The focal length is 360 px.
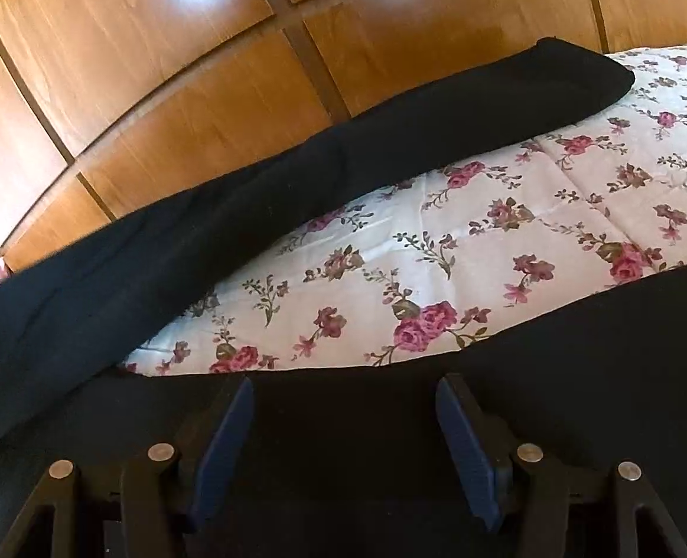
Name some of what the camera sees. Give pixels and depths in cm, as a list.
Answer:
- pants (613, 374): 9.0 cm
- floral bedspread (554, 227): 15.8 cm

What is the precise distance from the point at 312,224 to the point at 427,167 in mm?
87

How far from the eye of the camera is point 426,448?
0.104m

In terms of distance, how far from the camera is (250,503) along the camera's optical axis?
0.356 ft

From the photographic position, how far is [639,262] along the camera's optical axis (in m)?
0.120

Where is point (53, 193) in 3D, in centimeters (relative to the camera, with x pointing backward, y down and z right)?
(-45.0, -14.4, -48.5)

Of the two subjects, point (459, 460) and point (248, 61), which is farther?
point (248, 61)

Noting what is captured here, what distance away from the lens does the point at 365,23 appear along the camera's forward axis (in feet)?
1.097

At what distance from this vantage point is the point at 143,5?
0.955ft

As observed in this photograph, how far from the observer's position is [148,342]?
0.739 feet

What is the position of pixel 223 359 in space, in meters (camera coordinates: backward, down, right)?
(-0.185, 0.043, -0.065)

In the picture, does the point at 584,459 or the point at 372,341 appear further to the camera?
the point at 372,341

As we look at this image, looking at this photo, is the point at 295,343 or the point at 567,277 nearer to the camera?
the point at 567,277

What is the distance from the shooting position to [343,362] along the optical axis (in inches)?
6.04

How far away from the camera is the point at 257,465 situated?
120 millimetres

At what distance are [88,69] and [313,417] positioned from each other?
0.511 meters

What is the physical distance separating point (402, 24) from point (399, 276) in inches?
12.99

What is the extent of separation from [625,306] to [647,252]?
45 mm
